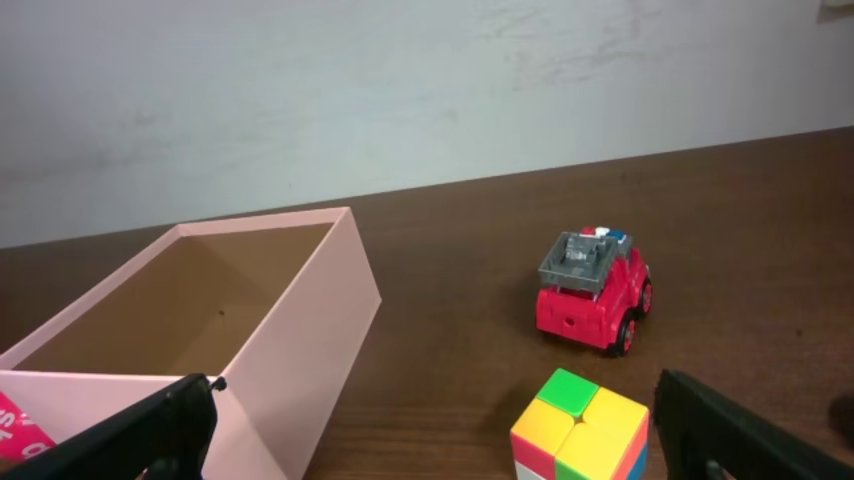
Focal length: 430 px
Q: What's the sideways correction so the jaws line up with the red toy truck? Answer in cm. Use signs: + is right.
A: 11.1
Q: To get the tool pointing straight at the colour cube, which way do I go and by how much? Answer in cm. Positive means right and up.
A: 7.5, -9.8
Q: Tell me whether the jaws would still fall short of the colour cube once pushed 3 cm along their axis.
A: yes
